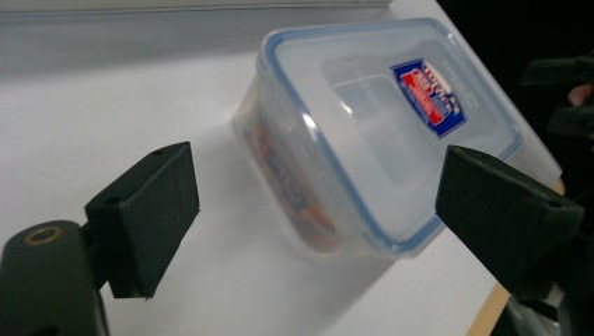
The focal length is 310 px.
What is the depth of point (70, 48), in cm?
16.7
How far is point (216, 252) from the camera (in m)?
0.160
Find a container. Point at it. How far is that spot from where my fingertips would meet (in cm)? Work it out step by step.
Where the fingertips would meet: pixel (324, 173), depth ≈ 11.2 cm
Container: pixel (370, 94), depth ≈ 16.1 cm
Ahead = object depth − fingertip depth = 16.1 − 11.2 = 4.9 cm
Right of the fingertips ≈ 2.9 cm
Down from the fingertips ≈ -4.1 cm
Total distance = √(ahead² + right² + down²) = √(4.9² + 2.9² + (-4.1)²) = 7.0 cm
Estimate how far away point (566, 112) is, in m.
0.245
